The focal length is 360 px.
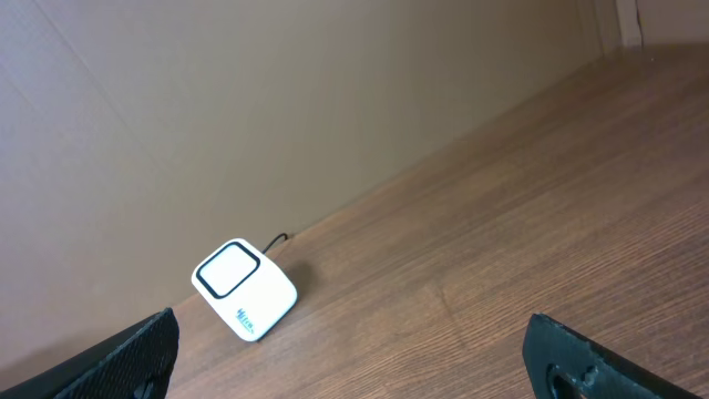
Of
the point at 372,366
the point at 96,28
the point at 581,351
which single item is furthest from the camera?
the point at 96,28

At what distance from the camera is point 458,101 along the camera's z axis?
0.60 m

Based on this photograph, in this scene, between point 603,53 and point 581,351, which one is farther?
point 603,53

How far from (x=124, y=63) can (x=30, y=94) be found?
5.53 inches

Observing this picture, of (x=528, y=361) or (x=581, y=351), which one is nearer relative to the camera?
(x=581, y=351)

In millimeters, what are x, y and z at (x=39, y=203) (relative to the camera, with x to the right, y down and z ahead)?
(-498, 8, 568)

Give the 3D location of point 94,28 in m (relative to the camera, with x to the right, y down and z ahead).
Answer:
(-0.353, -0.234, 0.489)

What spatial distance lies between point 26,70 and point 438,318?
2.061 ft

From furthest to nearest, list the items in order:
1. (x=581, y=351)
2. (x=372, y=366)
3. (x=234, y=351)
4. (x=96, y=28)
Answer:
1. (x=96, y=28)
2. (x=234, y=351)
3. (x=372, y=366)
4. (x=581, y=351)

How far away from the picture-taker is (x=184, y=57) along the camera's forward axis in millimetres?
519

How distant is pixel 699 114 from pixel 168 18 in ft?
2.13

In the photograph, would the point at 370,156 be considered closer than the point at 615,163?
No

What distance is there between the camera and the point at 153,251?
62.9 centimetres

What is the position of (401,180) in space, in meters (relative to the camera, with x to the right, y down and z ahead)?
(0.086, -0.031, 0.609)

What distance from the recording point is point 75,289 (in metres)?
0.64

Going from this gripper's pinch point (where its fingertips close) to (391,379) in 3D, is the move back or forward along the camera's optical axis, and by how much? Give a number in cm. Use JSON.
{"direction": "forward", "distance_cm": 20.4}

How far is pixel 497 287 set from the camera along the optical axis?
0.32 meters

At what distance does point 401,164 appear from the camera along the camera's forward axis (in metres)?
0.63

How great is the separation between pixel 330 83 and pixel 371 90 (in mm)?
67

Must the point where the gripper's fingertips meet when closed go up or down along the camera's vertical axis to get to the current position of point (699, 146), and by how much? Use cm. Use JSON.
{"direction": "up", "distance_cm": 8.3}

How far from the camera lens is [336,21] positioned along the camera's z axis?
1.736ft

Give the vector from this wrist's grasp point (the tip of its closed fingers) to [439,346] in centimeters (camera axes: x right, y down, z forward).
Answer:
(7.5, 9.0, 20.7)

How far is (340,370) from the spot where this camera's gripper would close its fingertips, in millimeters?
271

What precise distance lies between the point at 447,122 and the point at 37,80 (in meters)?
0.62

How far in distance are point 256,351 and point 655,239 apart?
409 mm

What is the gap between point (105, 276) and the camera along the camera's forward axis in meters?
0.64

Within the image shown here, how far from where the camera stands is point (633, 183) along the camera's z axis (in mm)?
339
